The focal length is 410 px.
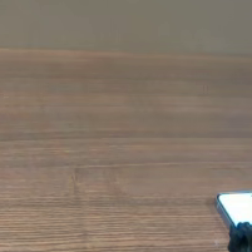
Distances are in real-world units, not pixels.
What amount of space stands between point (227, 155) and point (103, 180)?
14.4 centimetres

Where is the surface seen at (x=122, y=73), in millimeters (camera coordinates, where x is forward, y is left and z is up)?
(577, 7, 74)

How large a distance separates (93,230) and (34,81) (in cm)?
25.3

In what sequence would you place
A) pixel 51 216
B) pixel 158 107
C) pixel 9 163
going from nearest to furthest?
pixel 51 216, pixel 9 163, pixel 158 107

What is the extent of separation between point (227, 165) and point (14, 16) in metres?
0.353

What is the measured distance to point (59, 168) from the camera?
0.384 meters

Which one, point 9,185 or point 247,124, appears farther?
point 247,124

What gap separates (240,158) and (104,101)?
16.5 cm

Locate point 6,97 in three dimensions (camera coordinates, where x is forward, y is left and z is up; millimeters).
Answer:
(474, 144, 34)

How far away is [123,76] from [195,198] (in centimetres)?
23.8

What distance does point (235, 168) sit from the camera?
1.425 feet

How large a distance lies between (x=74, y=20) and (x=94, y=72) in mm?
92

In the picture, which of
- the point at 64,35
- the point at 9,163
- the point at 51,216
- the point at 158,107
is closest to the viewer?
the point at 51,216

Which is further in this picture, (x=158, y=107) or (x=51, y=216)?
(x=158, y=107)

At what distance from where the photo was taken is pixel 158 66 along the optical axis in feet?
2.020

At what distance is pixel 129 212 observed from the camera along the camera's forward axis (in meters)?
0.354

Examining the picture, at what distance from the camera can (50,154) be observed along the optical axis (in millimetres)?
398

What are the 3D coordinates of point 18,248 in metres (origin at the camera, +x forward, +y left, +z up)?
(0.298, 0.080, -0.091)

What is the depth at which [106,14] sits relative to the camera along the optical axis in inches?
23.71

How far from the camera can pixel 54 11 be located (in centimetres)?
58.0

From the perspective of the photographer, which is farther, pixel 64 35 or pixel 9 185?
pixel 64 35

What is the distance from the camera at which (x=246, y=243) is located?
0.337 ft

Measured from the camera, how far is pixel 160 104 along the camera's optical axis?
1.712 feet
